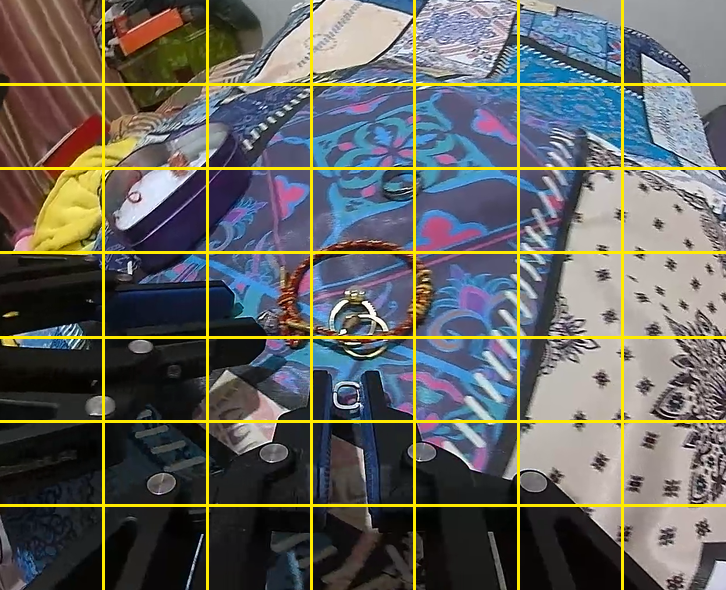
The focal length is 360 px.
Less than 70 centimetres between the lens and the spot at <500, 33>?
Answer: Yes
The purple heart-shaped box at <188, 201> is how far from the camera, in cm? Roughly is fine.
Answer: 17
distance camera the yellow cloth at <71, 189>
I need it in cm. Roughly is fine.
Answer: 39
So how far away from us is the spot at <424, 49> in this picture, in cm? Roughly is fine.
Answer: 43
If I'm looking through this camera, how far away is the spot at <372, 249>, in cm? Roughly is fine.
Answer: 16
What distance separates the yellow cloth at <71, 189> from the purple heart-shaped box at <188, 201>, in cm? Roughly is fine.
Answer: 42
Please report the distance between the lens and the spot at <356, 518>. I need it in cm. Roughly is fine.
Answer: 10
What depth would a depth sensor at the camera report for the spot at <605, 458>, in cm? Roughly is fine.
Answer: 10
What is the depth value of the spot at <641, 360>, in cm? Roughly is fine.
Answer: 11
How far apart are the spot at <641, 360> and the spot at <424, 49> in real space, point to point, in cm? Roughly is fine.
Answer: 49
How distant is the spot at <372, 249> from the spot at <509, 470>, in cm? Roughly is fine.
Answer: 11
